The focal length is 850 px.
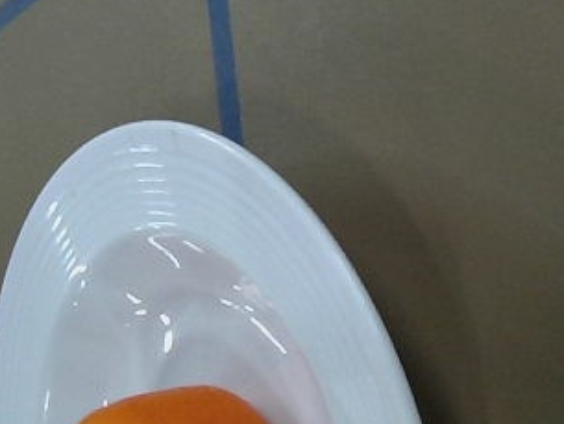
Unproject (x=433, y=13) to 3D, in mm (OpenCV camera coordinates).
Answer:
(37, -48, 210)

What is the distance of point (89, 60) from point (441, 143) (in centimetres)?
17.9

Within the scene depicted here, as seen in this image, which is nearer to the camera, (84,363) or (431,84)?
(431,84)

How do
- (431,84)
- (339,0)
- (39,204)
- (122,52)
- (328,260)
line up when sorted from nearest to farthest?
(328,260) → (431,84) → (339,0) → (39,204) → (122,52)

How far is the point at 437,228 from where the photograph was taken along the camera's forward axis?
0.209 meters

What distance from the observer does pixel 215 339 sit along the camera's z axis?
0.261 metres

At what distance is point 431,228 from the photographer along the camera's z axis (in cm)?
21.0

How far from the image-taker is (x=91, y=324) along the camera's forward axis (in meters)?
0.292

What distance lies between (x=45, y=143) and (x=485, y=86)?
227 mm

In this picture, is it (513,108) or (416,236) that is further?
(416,236)

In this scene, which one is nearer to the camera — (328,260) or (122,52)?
(328,260)

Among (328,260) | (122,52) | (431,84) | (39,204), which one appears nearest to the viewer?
(328,260)

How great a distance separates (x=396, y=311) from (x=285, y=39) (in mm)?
87

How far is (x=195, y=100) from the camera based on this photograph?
0.287 m

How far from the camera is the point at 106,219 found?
0.267 metres

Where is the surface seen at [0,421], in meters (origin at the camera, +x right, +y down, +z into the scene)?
(-0.105, 0.078, 0.320)

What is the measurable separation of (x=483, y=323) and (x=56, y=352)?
165mm

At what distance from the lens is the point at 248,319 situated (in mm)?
248

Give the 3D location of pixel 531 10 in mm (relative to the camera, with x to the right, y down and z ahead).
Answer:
(55, -44, 189)

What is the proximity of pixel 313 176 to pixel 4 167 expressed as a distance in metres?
0.210

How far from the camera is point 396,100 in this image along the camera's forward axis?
0.719ft

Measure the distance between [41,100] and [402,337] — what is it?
22.0 cm

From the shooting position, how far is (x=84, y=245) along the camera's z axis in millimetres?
279
